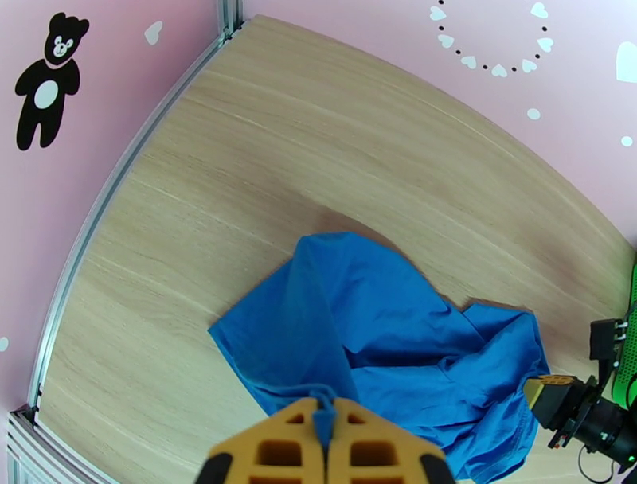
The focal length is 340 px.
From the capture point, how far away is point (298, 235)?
0.371 metres

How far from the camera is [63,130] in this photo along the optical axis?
0.262 meters

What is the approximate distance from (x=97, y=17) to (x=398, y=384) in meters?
0.510

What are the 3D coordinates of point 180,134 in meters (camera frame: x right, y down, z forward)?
(-0.179, -0.144, 0.374)

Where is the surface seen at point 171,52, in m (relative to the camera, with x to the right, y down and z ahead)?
(-0.218, -0.282, 0.377)

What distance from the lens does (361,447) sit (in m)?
0.069

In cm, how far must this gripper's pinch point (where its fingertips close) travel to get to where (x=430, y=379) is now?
28.2

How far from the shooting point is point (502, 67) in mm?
358

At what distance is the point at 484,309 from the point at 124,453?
18.93 inches

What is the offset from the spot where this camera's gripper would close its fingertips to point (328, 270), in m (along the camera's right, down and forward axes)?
(0.003, -0.027, 0.247)

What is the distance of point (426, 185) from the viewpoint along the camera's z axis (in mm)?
410

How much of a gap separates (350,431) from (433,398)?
1.003 ft

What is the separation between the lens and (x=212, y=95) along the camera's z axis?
0.393 m

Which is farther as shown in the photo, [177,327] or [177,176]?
[177,176]

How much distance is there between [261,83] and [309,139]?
0.112 m

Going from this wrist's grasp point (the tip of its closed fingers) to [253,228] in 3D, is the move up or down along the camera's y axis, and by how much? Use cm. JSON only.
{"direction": "up", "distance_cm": 7.1}

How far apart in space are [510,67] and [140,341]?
1.905 ft

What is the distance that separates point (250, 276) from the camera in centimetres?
35.3

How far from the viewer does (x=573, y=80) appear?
0.989ft

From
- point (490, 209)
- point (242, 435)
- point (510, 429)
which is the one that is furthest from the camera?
point (490, 209)

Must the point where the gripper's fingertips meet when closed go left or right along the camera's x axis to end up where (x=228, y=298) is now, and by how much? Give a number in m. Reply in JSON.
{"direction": "left", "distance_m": 0.102}

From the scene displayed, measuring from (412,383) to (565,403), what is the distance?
0.189 m

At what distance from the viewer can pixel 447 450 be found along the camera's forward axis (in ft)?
1.050

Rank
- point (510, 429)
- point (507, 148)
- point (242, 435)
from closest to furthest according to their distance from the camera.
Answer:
point (242, 435)
point (510, 429)
point (507, 148)

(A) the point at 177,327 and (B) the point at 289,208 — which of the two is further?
(B) the point at 289,208

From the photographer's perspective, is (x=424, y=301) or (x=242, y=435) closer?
(x=242, y=435)

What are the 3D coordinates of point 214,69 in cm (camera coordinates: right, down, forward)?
(-15.3, -25.2, 40.2)
